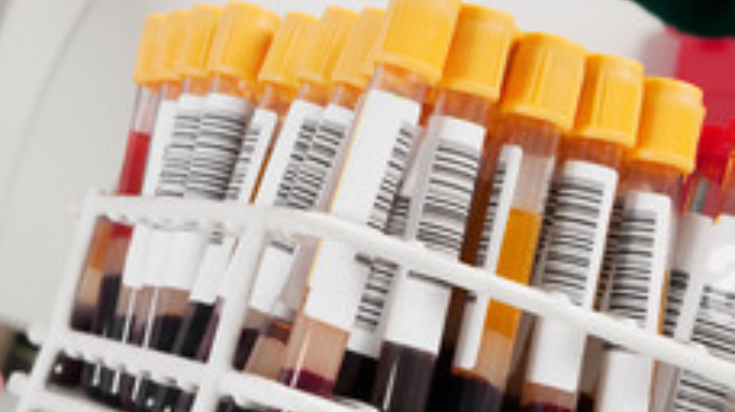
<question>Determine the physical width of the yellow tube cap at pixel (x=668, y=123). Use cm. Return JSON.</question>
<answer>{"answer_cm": 1.8}</answer>
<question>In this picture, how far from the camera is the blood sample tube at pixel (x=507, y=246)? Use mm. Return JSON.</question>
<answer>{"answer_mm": 565}</answer>
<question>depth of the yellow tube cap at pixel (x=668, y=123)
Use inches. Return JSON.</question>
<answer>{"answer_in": 22.5}</answer>
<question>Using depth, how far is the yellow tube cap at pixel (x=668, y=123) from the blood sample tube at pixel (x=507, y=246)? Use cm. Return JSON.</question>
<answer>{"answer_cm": 4.5}</answer>
